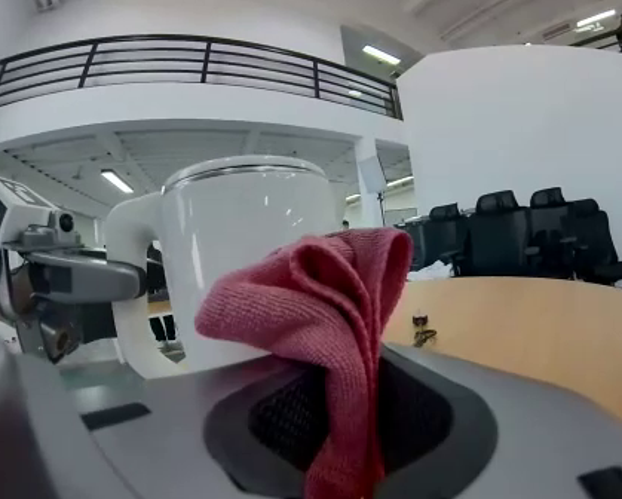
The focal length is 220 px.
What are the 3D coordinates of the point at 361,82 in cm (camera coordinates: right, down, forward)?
(75.3, -284.2, 315.0)

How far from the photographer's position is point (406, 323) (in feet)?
1.604

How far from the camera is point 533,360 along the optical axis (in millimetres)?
227

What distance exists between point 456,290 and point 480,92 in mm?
3117

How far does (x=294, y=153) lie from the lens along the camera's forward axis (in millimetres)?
4221

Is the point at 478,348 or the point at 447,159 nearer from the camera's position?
the point at 478,348

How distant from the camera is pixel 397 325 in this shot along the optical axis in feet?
1.590

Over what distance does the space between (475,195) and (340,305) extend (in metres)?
3.273

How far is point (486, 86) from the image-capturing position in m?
1.914

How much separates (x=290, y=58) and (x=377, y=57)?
3.408 meters

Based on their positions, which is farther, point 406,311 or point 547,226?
point 547,226

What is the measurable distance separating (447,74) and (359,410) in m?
3.995

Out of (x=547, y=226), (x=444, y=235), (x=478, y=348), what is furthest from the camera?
(x=444, y=235)

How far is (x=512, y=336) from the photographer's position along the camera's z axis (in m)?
0.304

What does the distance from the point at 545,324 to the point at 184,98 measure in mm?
3231

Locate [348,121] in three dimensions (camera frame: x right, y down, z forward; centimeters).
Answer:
(47.6, -183.6, 287.0)

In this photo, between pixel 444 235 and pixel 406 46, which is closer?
pixel 444 235

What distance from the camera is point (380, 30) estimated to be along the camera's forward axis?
3.255 m

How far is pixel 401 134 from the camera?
10.611ft

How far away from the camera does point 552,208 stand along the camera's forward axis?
1.293m

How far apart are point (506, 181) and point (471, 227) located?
1218mm

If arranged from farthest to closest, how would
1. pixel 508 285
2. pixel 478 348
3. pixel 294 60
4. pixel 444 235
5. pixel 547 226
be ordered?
pixel 294 60
pixel 444 235
pixel 547 226
pixel 508 285
pixel 478 348

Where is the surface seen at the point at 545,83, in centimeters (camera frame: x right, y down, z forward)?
(255.1, -187.8, 126.1)
